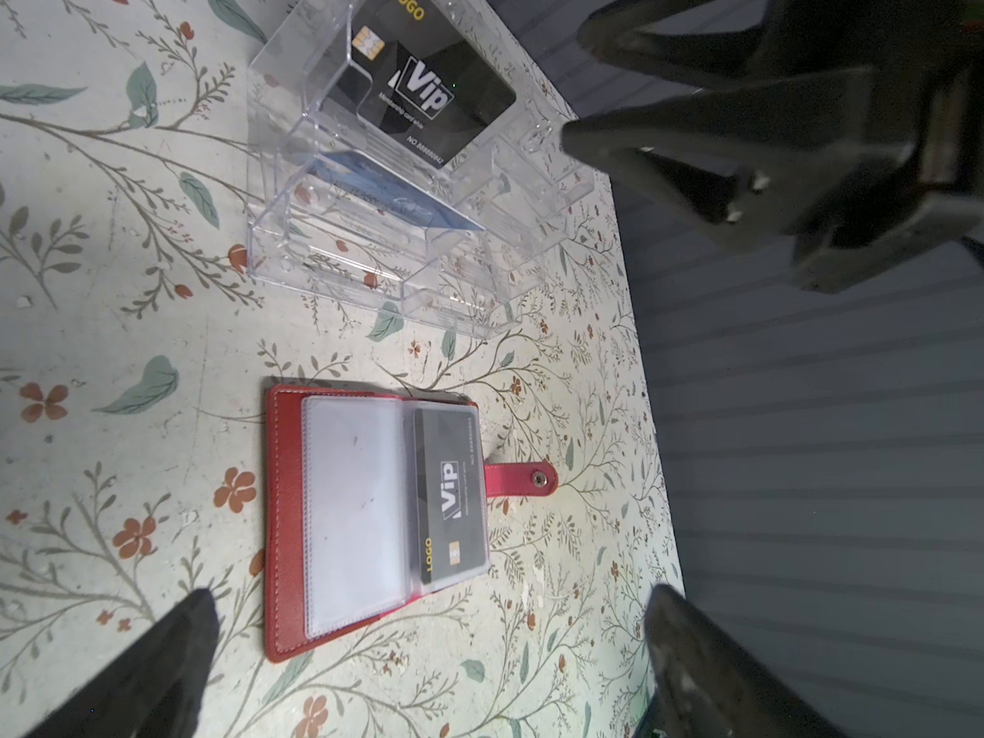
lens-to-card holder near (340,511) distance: 197 millimeters
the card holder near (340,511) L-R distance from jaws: 40 millimeters to the left
